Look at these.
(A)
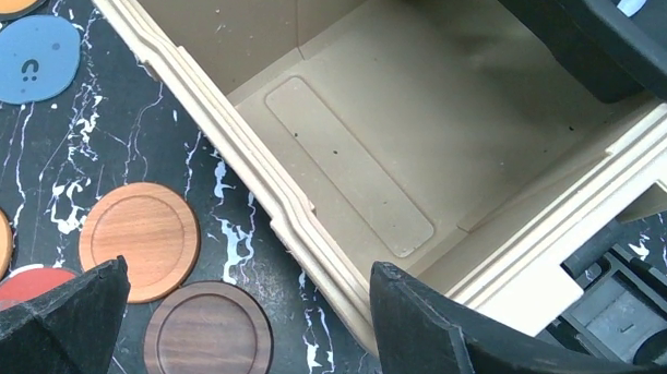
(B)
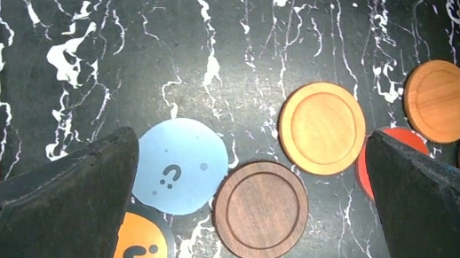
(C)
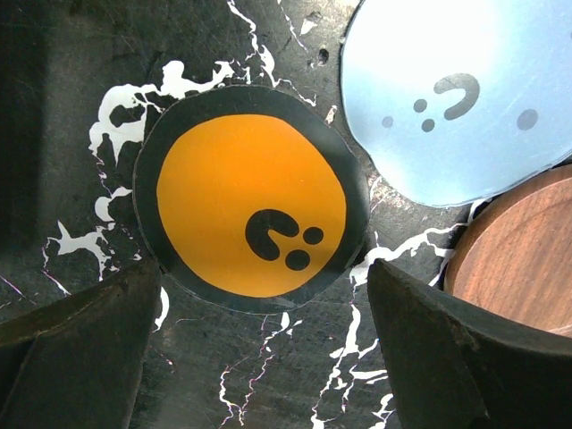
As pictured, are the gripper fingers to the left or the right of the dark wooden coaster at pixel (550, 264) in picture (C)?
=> left
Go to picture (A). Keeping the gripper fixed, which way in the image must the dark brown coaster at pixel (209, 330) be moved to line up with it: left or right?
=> right
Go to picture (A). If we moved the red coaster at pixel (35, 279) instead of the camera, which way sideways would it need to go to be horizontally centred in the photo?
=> right
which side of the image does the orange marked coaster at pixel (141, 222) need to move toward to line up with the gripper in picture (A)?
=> right
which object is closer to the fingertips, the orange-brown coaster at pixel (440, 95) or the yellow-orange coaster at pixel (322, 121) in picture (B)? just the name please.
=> the yellow-orange coaster
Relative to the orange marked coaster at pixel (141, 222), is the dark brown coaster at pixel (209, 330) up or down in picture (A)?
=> down
